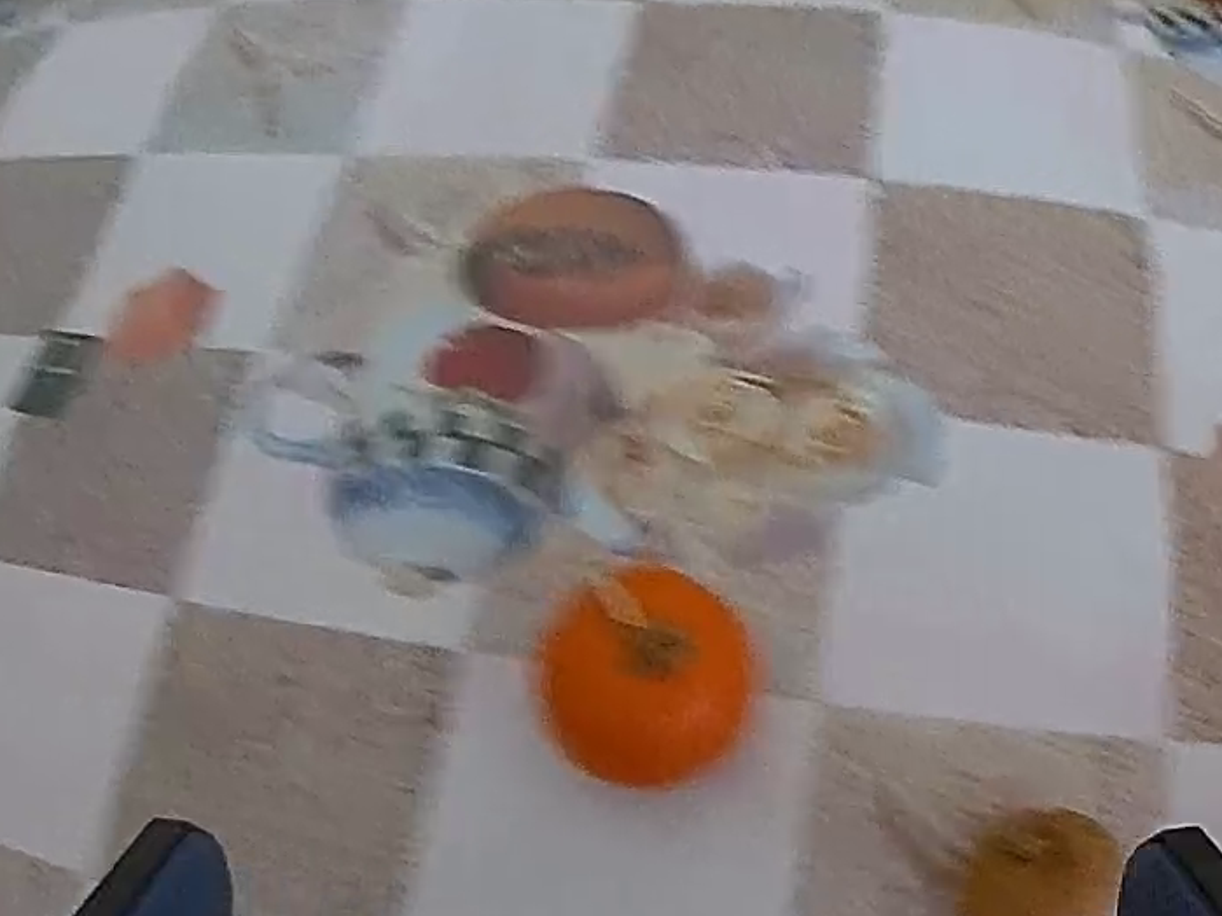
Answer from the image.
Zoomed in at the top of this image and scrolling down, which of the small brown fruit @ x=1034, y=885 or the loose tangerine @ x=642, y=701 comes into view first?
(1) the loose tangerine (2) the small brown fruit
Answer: 1
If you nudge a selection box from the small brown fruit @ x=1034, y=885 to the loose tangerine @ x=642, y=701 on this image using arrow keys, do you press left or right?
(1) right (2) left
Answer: 2
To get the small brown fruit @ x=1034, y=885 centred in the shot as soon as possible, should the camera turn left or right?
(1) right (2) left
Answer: 1
